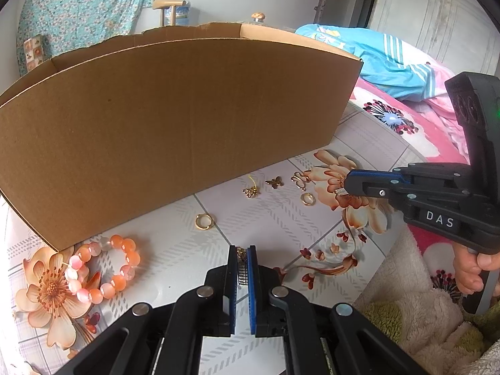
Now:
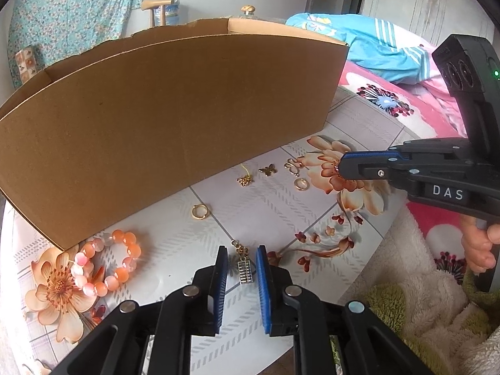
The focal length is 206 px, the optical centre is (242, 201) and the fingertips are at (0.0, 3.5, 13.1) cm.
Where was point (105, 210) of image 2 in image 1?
[104, 214]
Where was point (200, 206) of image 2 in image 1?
[205, 216]
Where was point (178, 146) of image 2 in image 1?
[187, 152]
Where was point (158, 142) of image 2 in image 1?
[166, 147]
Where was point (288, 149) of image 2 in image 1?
[295, 162]
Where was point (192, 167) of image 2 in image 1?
[198, 174]
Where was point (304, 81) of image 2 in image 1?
[318, 95]
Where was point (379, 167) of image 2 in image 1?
[381, 187]
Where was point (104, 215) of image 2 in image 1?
[103, 218]
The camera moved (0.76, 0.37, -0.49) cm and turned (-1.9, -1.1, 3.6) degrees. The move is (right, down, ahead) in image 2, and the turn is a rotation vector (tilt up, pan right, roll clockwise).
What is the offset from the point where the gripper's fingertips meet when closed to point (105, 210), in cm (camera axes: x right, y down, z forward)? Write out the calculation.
Match in image 1: (104, 214)
Lens distortion: too large to triangulate
Depth by eye ≈ 12.3 cm
Right of the camera ≈ -9.7 cm
Down from the camera ≈ 0.6 cm
From the fingertips = (right, down, depth) − fingertips = (-9.7, 0.6, 12.3) − (0.0, 3.5, 13.1) = (-9.7, -2.9, -0.8) cm
Between the fingers? no
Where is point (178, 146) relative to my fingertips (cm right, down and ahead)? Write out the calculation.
Match in image 1: (187, 152)
Lens distortion: small
Without the rotation = (187, 152) rotated by (1.9, 1.1, -3.6) degrees = (188, 148)
Disparity in x = 188 − 178 = 10 px
Pixels from centre = 188 − 242 = -54 px
Depth = (focal length × move right − pixels from centre × move ahead) / disparity = (206 × 0.76 − (-54) × (-0.49)) / 10 = (156.56 − 26.46) / 10 = 130.1 / 10 = 13.0 cm
Right of the camera ≈ -4.3 cm
Down from the camera ≈ -3.7 cm
From the fingertips = (right, down, depth) − fingertips = (-4.3, -3.7, 13.0) − (0.0, 3.5, 13.1) = (-4.3, -7.2, -0.1) cm
Between the fingers? no
